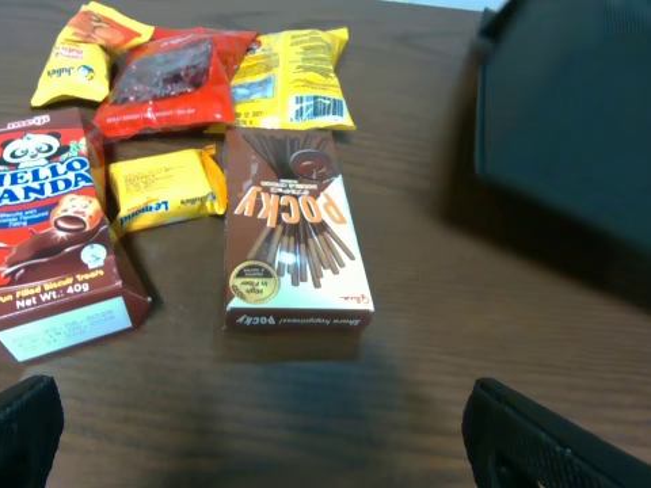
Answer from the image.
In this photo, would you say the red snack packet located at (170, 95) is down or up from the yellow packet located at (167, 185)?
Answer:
up
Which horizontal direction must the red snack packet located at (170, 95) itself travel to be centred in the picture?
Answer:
right
